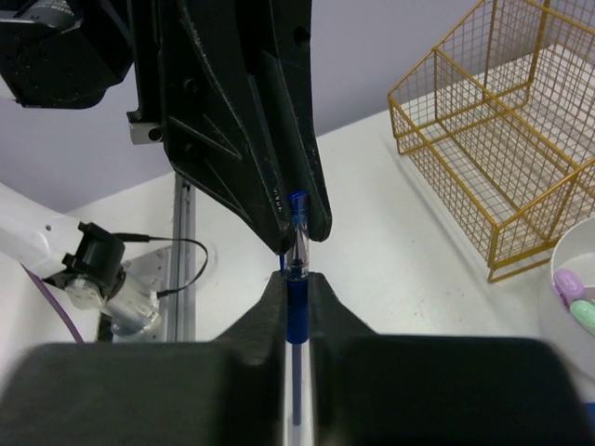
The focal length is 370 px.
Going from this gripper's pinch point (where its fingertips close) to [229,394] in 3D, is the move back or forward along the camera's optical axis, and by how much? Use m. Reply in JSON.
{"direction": "back", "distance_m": 0.107}

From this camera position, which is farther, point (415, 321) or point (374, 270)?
point (374, 270)

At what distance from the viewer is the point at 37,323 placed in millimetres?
605

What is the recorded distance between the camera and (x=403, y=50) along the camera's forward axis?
0.630 meters

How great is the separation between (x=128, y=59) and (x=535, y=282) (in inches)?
17.44

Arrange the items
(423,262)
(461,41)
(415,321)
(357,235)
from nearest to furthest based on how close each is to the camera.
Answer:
(415,321) → (423,262) → (357,235) → (461,41)

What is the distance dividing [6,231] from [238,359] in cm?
44.1

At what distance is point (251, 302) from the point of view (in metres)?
0.509

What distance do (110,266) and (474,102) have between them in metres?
0.586

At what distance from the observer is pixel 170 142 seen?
161 mm

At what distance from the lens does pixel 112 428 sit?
29 mm

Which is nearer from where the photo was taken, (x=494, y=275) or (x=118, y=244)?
(x=494, y=275)

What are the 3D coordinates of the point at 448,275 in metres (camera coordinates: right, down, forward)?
(0.178, 0.061, 0.443)

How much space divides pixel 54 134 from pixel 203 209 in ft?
0.950

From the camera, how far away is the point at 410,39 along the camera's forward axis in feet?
2.021

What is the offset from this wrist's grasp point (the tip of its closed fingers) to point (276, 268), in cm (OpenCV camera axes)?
(-3.5, 3.8, 38.2)

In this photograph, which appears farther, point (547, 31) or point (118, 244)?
point (547, 31)

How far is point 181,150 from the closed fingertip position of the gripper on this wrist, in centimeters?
8.0

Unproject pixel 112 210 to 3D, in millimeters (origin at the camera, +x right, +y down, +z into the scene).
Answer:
(-377, -30, 724)

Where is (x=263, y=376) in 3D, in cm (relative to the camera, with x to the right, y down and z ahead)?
(-0.7, 2.7, 6.5)

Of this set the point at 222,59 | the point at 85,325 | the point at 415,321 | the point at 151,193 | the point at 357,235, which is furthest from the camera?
the point at 151,193

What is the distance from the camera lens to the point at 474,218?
0.479 metres

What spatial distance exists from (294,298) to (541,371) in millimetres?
109

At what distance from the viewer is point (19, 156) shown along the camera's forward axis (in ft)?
2.142

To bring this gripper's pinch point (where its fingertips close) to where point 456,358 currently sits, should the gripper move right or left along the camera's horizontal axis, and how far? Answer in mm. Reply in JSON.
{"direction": "right", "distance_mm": 16}

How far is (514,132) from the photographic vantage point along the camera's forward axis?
1.771 feet
